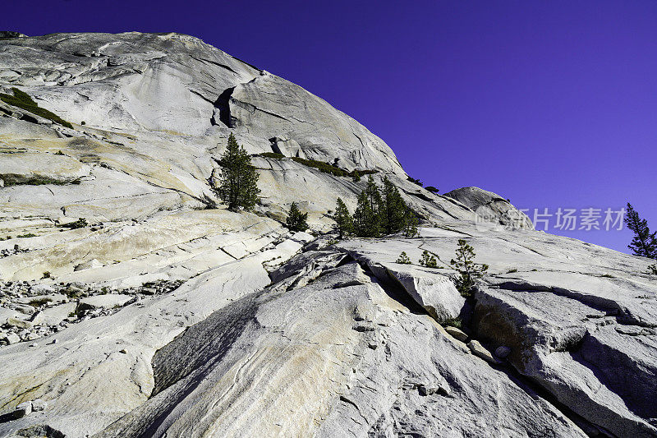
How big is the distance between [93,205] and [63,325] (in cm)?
1569

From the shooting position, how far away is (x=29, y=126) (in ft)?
109

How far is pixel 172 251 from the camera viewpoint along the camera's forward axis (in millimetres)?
19969

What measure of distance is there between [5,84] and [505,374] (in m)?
90.2

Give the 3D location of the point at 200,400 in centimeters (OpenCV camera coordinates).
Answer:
(-273, 388, 589)

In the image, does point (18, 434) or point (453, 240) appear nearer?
point (18, 434)

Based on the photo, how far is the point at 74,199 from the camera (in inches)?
902

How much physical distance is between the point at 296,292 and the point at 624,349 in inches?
395

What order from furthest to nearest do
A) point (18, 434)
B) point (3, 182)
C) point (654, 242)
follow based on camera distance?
point (654, 242), point (3, 182), point (18, 434)

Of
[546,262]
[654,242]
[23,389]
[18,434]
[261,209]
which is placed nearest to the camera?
[18,434]

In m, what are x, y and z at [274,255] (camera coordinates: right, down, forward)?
(-4.38, 3.01, 22.45)

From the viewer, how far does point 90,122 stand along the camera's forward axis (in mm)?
53062

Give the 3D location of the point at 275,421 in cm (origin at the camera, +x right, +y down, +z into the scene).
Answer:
(-105, 402, 546)

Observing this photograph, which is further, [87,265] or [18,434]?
[87,265]

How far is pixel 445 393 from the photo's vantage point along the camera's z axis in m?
6.86

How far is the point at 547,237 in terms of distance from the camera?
26344 mm

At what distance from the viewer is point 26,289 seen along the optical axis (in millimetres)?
13125

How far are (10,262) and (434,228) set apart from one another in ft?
114

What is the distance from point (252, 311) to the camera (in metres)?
10.4

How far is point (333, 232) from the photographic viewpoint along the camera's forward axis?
33.9 metres

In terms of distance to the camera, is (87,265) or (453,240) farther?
(453,240)

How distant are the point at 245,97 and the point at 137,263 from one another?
2783 inches

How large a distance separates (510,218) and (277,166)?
60.1 m
